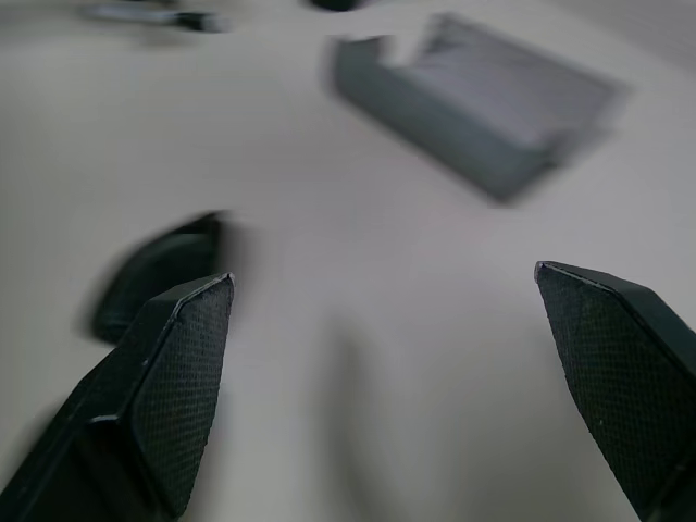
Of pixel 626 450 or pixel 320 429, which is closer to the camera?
pixel 626 450

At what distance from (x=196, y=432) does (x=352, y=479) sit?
0.256 ft

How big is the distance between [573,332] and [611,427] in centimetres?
1.9

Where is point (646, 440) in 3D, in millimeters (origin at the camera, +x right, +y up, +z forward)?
(46, -27, 64)

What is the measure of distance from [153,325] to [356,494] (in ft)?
0.314

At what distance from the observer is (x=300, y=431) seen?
0.144 metres

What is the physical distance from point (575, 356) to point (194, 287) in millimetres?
76

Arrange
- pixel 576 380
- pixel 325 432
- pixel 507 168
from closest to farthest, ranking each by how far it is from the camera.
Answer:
pixel 576 380 → pixel 325 432 → pixel 507 168

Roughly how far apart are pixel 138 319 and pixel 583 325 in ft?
0.263

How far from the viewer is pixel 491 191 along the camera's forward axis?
0.813 feet

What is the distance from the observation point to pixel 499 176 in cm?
24.2

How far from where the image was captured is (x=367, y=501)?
0.131 metres

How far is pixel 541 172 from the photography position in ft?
0.826

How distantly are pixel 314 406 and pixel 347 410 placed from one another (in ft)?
0.038

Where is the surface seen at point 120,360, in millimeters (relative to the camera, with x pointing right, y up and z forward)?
(-32, -14, 62)

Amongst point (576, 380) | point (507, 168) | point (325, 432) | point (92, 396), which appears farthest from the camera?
point (507, 168)

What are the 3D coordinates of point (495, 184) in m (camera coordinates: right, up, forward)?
(0.087, 0.044, 0.245)

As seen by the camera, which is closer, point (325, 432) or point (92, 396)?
point (92, 396)

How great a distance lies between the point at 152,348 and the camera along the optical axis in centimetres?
6.3

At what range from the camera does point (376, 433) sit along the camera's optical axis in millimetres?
146

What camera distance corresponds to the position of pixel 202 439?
0.078 metres

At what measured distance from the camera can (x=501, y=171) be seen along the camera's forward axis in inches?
9.46

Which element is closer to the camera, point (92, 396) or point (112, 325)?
point (92, 396)
